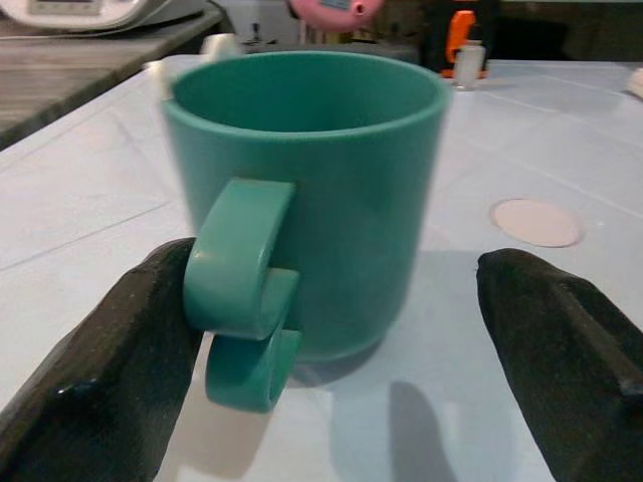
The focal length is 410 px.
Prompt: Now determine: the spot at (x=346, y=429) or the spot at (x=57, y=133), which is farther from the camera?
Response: The spot at (x=57, y=133).

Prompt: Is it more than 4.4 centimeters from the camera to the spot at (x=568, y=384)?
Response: Yes.

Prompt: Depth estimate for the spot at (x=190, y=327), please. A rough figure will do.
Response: Roughly 8 centimeters.

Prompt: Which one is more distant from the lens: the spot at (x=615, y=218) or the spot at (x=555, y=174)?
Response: The spot at (x=555, y=174).

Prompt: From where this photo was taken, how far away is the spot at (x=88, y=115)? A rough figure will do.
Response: Roughly 37 centimeters.

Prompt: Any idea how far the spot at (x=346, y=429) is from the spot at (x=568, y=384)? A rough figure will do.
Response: Roughly 9 centimeters.

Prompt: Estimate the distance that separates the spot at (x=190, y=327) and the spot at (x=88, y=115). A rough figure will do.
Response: Roughly 37 centimeters.

